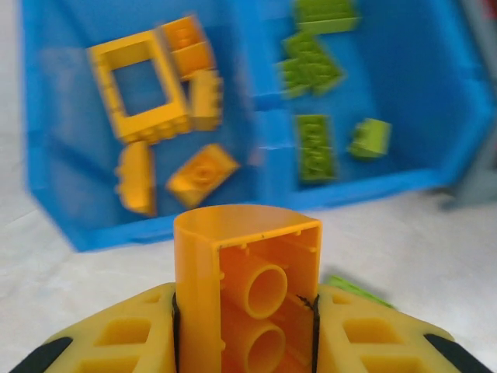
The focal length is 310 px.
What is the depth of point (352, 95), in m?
0.323
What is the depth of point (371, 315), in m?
0.069
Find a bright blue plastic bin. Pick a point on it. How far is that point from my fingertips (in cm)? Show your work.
Where the fingertips would meet: pixel (246, 302), depth ≈ 9.3 cm
Bright blue plastic bin: pixel (411, 62), depth ≈ 25.6 cm
Ahead = object depth - fingertip depth = 25.6 - 9.3 = 16.3 cm
Right of the fingertips ≈ 14.2 cm
Down from the fingertips ≈ -14.1 cm
Total distance = sqrt(ahead^2 + right^2 + down^2) = sqrt(16.3^2 + 14.2^2 + (-14.1)^2) = 25.8 cm
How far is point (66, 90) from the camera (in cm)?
23.2
